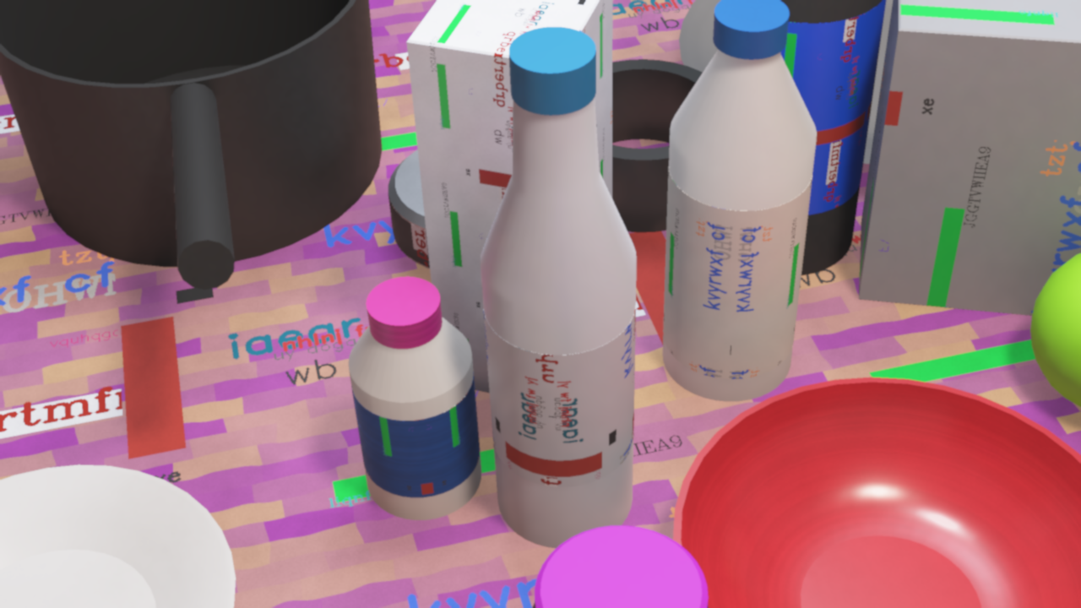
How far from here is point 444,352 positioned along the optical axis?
612 millimetres

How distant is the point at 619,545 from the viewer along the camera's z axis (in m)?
0.494

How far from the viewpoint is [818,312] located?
0.751 meters

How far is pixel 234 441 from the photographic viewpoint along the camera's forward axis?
69.6 cm

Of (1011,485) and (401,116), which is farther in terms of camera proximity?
(401,116)

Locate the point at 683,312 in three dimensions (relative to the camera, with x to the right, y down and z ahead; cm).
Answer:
(6.5, 0.4, 68.3)

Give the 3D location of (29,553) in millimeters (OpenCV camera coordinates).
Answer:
(-220, 108, 644)

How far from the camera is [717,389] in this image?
0.702 meters

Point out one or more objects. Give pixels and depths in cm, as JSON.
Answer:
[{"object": "pot", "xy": [263, 111], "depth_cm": 74.2}]

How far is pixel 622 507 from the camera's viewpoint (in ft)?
2.116

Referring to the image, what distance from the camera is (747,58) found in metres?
0.599

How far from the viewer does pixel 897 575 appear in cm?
62.2

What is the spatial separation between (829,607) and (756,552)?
0.123ft

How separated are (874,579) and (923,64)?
22.6 centimetres

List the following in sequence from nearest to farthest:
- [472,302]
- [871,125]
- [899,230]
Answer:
[472,302], [899,230], [871,125]

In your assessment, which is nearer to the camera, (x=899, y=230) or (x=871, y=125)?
(x=899, y=230)

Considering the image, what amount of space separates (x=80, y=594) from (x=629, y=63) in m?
0.413

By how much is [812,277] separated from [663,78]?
0.488 ft
